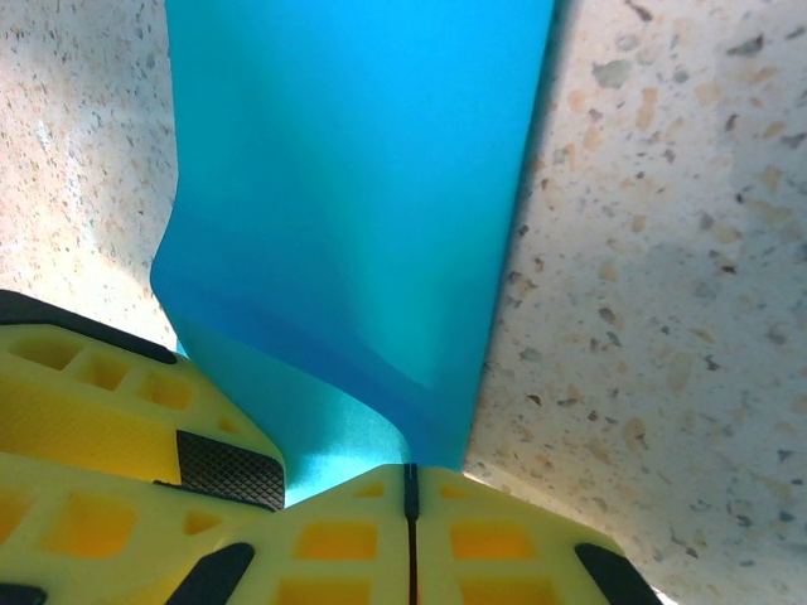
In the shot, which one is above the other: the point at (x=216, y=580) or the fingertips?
The fingertips
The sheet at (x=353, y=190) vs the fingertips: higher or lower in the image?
Higher
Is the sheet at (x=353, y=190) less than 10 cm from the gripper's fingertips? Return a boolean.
True
